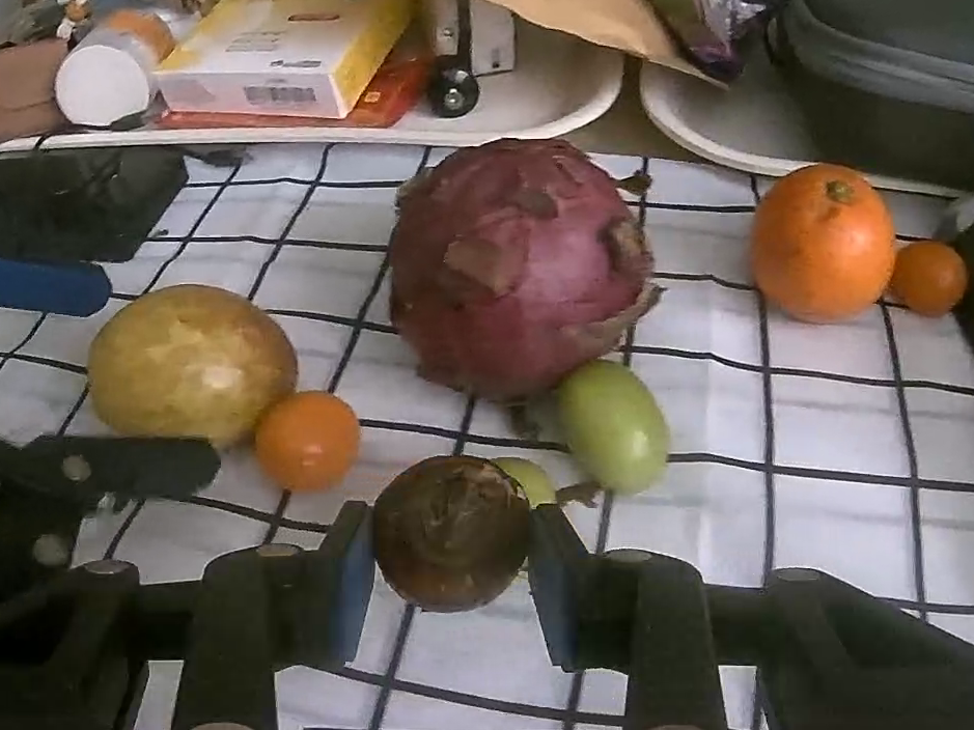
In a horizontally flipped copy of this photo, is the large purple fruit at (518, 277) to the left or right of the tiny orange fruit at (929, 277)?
right
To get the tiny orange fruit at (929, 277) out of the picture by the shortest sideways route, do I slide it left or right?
right
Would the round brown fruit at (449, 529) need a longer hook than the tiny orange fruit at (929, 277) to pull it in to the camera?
no
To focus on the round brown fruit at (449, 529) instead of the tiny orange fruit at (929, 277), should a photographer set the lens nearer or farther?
nearer
